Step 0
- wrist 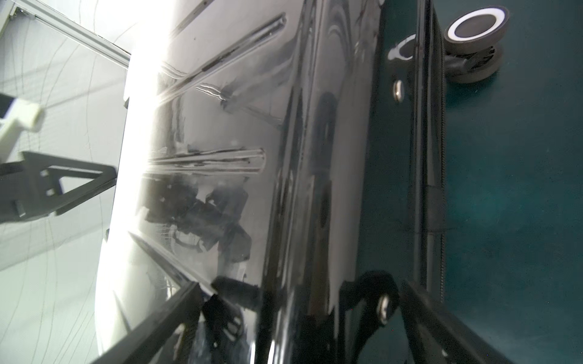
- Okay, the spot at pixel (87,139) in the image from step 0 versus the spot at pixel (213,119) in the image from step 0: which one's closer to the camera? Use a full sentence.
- Of the two, the spot at pixel (87,139) in the image from step 0 and the spot at pixel (213,119) in the image from step 0, the one nearest the camera is the spot at pixel (213,119) in the image from step 0.
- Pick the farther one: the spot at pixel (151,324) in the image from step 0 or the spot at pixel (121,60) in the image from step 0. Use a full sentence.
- Measured from the camera, the farther of the spot at pixel (151,324) in the image from step 0 and the spot at pixel (121,60) in the image from step 0 is the spot at pixel (121,60) in the image from step 0.
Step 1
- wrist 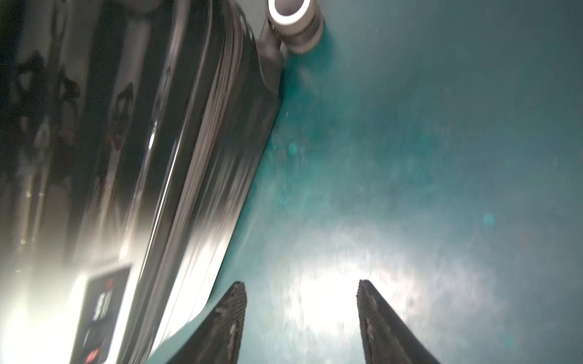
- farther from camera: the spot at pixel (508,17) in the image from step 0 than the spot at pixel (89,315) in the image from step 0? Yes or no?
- no
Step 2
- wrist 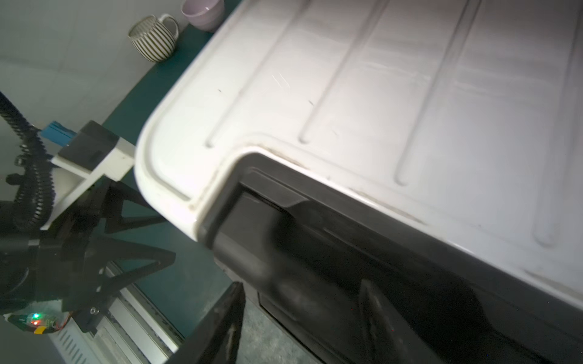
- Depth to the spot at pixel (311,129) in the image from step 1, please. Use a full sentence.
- The spot at pixel (311,129) in the image from step 1 has a depth from the camera of 252mm.
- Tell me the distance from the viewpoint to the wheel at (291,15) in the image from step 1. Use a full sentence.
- The wheel at (291,15) in the image from step 1 appears at a camera distance of 210mm.
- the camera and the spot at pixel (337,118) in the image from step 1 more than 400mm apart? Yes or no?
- no
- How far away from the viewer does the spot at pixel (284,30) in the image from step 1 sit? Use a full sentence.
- The depth of the spot at pixel (284,30) in the image from step 1 is 220mm.
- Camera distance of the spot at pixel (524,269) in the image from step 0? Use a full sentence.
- The camera sees the spot at pixel (524,269) in the image from step 0 at a depth of 191mm.
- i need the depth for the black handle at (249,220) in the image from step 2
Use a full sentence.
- In camera coordinates, the black handle at (249,220) in the image from step 2 has a depth of 114mm.
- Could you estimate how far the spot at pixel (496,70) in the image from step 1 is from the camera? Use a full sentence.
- Measured from the camera, the spot at pixel (496,70) in the image from step 1 is 184mm away.
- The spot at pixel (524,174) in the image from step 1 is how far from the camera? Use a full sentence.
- From where the picture was taken, the spot at pixel (524,174) in the image from step 1 is about 177mm away.
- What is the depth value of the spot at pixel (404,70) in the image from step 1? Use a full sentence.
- The spot at pixel (404,70) in the image from step 1 appears at a camera distance of 213mm.
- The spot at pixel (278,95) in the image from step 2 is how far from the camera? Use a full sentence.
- The estimated depth of the spot at pixel (278,95) in the image from step 2 from the camera is 139mm.
